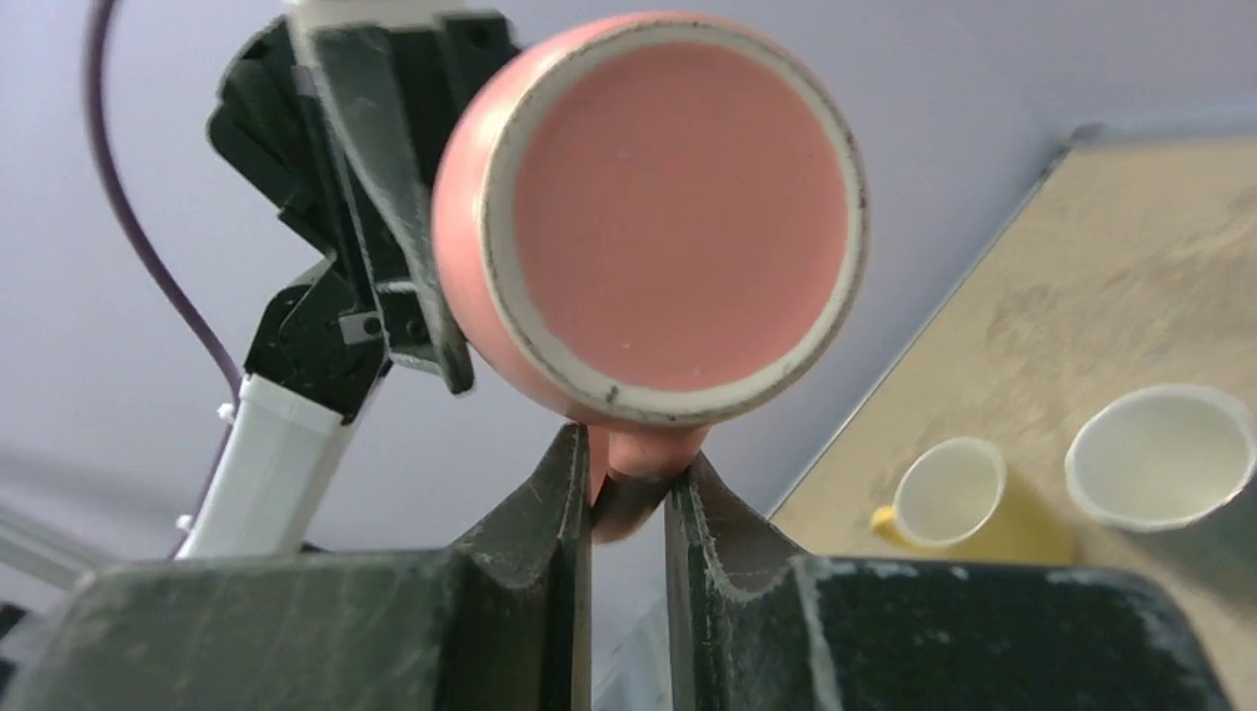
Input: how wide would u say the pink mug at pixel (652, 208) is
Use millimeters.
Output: 65 millimeters or so.
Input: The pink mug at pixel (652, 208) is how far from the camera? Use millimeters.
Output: Looks like 94 millimeters.
